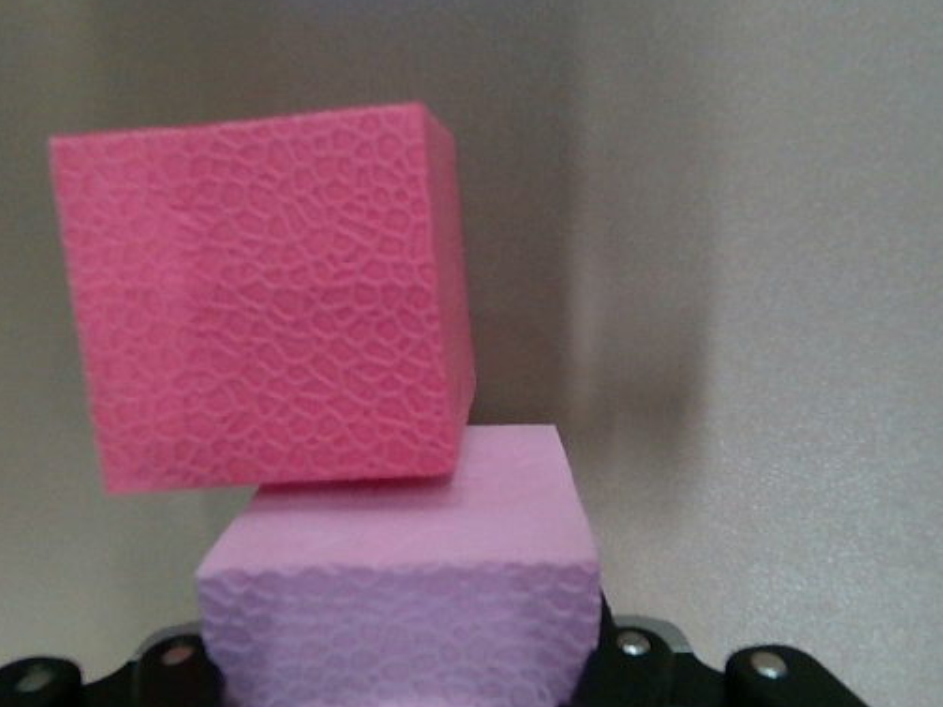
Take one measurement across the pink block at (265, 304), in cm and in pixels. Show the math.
Actual size ≈ 5.7 cm
Opposite edges: (250, 123), (280, 480)
Size in pixels = √((280 − 250)² + (480 − 123)²) = 358 px
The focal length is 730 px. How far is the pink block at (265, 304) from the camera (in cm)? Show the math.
Depth = focal length × actual size ÷ size in pixels = 730 × 5.7 ÷ 358 = 11.6 cm
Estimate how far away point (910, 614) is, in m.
0.161
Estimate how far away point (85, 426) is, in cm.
20.1
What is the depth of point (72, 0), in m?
0.188
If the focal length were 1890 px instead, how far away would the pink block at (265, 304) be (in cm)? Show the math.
Depth = focal length × actual size ÷ size in pixels = 1890 × 5.7 ÷ 358 = 30.1 cm
